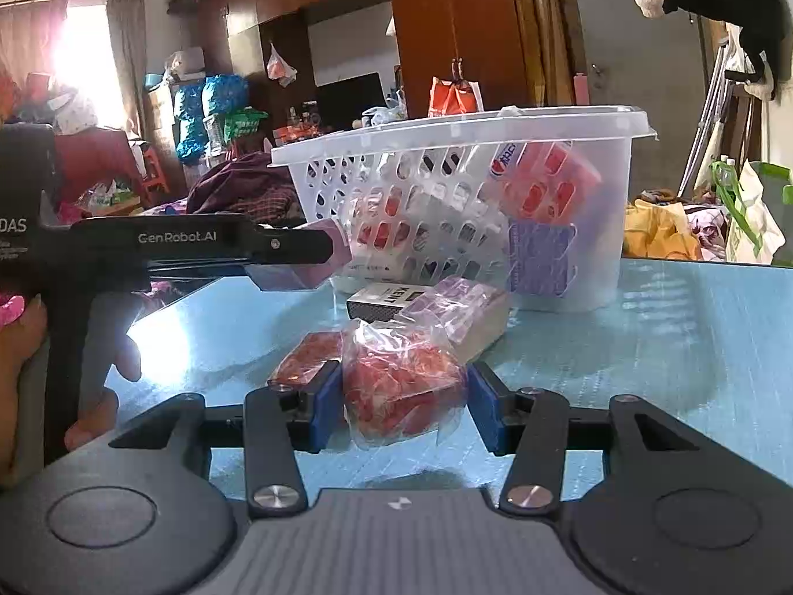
| est. distance the plastic-wrapped packet near 403,376 to the white basket near 403,188 | 19.3 centimeters |
| further back: the plastic-wrapped packet near 403,376 or the white basket | the white basket |
| width of the plastic-wrapped packet near 403,376 | 3.5 centimeters |
